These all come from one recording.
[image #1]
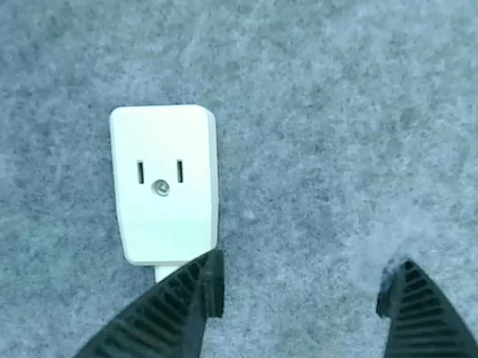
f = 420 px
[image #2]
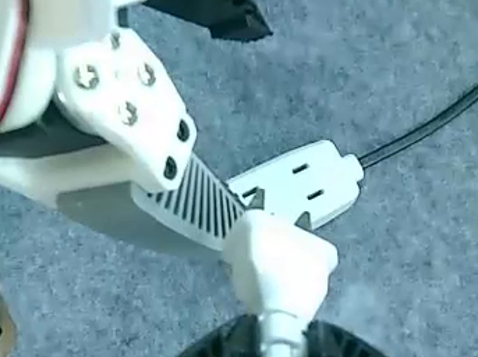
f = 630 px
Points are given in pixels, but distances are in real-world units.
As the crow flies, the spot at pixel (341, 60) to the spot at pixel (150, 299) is 12.8 centimetres.
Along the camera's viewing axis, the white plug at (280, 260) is 13.2 centimetres out.
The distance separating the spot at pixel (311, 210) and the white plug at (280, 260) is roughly 10.4 centimetres.
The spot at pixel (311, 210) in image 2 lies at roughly 23.5 centimetres from the camera.
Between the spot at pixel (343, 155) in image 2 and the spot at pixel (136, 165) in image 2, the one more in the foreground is the spot at pixel (136, 165) in image 2.
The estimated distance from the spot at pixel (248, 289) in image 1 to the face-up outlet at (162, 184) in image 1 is 4.9 centimetres.
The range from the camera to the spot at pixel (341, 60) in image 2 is 27.4 centimetres.
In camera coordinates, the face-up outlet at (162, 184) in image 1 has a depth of 12.8 centimetres.
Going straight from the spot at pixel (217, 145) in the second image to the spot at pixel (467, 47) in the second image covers 12.0 centimetres.
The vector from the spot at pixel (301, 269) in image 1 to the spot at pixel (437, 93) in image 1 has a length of 7.5 centimetres.
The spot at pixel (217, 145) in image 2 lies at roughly 26.4 centimetres from the camera.
